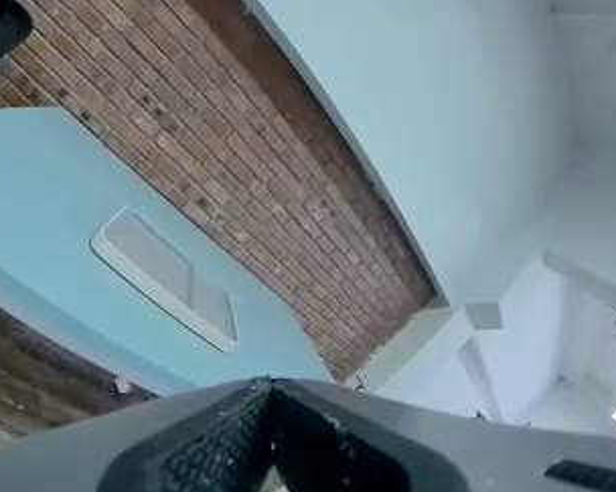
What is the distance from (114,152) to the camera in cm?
95.4

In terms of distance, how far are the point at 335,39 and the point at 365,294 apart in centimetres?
138.6

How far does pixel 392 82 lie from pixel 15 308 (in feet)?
4.55

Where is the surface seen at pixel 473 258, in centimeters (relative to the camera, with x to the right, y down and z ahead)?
(110.9, 9.0, 196.2)

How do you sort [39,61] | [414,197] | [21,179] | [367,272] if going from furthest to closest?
[367,272] > [414,197] > [39,61] > [21,179]

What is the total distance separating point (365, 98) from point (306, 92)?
24.5cm

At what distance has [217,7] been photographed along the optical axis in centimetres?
89.8

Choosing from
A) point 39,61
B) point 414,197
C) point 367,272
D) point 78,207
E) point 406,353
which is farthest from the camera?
point 406,353

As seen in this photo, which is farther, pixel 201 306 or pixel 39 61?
pixel 39 61

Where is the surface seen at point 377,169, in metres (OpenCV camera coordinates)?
(0.312, -0.337, 1.320)

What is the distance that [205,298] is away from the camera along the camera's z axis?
0.64 metres

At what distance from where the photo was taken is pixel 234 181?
1209 mm

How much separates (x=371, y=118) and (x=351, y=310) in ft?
3.71

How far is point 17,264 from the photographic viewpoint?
27.4 centimetres

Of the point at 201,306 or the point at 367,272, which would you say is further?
the point at 367,272

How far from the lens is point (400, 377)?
2048mm

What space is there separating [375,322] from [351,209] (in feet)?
2.89

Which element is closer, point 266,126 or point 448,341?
point 266,126

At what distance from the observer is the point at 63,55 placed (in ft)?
2.42

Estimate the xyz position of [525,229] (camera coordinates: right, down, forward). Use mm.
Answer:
(1647, -102, 2096)

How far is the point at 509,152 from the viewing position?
1717mm

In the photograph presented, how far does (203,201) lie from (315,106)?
2.041 feet

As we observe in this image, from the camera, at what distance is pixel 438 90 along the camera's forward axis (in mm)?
1296
